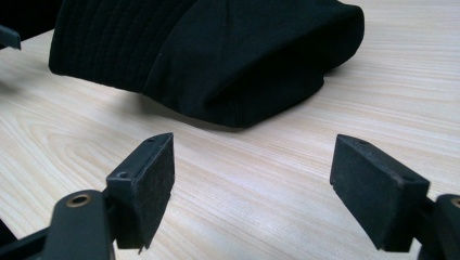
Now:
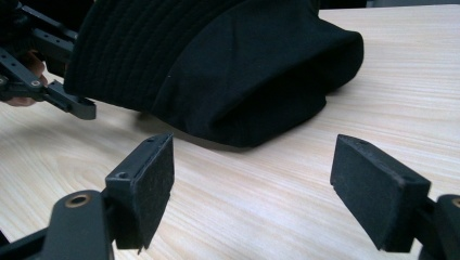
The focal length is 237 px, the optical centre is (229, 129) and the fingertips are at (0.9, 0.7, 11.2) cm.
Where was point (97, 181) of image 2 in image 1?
[89, 157]
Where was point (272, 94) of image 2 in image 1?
[270, 72]
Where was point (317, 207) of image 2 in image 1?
[315, 183]
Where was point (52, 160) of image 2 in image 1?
[42, 137]
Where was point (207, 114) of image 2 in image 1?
[201, 93]
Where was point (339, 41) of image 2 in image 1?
[338, 16]
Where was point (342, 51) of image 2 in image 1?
[341, 27]
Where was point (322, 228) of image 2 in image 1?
[319, 203]
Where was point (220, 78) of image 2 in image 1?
[213, 56]
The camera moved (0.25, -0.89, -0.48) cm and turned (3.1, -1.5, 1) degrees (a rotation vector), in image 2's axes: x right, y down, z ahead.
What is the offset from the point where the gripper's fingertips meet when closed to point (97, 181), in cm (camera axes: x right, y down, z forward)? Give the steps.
Match in image 1: (89, 157)
Lens distortion: small
Without the rotation = (89, 157) rotated by (-3.1, 1.5, -1) degrees = (97, 172)
Shift in y = 172 − 181 = -9 px, too small to triangulate
Depth by eye ≈ 21.7 cm
Right of the camera ≈ -12.3 cm
Down from the camera ≈ 4.8 cm
From the fingertips = (right, down, depth) − fingertips = (-12.3, 4.8, 21.7) − (0.9, 0.7, 11.2) = (-13.2, 4.1, 10.5) cm
Would the fingertips close on that exact spot? no
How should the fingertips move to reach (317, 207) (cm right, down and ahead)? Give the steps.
Match in image 1: (315, 183)
Lens distortion: small
Without the rotation = (315, 183) rotated by (-3.1, 1.5, -1) degrees = (324, 196)
Shift in y = 196 − 207 = -11 px
Pixels from centre = 196 − 129 = 67 px
Depth = (focal length × move down − pixels from centre × move ahead) / shift = (237 × (-0.89) − 67 × (-0.48)) / (-11) = (-210.93 − (-32.16)) / (-11) = -178.77 / (-11) = 16.3 cm
Right of the camera = (x − centre x) × depth / focal length = (317 − 229) × 16.3 / 237 = 6.1 cm
Down from the camera = (y − centre y) × depth / focal length = (207 − 129) × 16.3 / 237 = 5.4 cm
From the fingertips = (right, down, depth) − fingertips = (6.1, 5.4, 16.3) − (0.9, 0.7, 11.2) = (5.2, 4.7, 5.1) cm
Would the fingertips close on that exact spot? no
